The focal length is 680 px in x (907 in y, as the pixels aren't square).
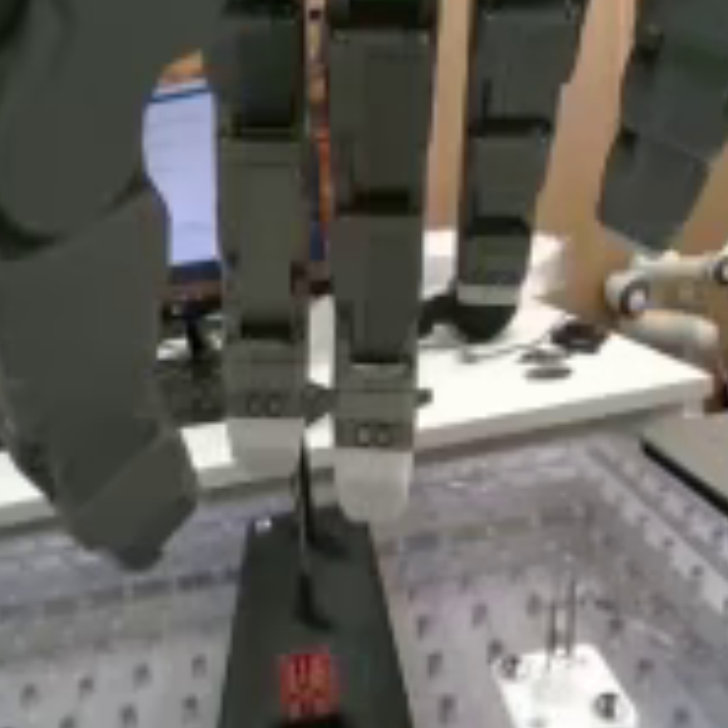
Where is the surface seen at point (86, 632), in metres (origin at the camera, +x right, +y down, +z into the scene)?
(-0.134, 0.097, 0.313)

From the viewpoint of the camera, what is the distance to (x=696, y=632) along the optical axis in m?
0.260

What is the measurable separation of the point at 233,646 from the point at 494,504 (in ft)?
0.552

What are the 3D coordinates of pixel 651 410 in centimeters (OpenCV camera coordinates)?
(32.1, 4.0, 76.3)

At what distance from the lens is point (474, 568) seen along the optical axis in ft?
1.053

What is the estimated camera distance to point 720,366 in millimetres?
2720

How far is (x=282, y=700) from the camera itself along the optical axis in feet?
0.730

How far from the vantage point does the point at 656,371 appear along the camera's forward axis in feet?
2.596

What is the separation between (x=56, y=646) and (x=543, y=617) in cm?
22.1

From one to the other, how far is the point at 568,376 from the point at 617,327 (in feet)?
6.348

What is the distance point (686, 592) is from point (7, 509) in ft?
2.155

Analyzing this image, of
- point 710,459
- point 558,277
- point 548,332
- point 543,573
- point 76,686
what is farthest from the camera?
point 558,277

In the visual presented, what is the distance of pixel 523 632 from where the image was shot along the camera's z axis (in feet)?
0.892

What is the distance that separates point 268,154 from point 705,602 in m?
0.234

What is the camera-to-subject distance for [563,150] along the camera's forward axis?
8.382ft

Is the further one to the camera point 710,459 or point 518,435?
point 518,435

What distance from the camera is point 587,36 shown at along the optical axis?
2.522 m

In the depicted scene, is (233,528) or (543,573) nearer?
(543,573)

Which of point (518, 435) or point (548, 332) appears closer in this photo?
point (518, 435)

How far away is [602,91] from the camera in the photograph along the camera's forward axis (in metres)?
2.562

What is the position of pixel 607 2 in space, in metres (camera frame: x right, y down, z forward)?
(0.877, -0.982, 2.520)

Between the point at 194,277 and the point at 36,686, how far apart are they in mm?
796

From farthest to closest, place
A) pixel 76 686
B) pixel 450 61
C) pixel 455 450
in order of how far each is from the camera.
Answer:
pixel 450 61
pixel 455 450
pixel 76 686
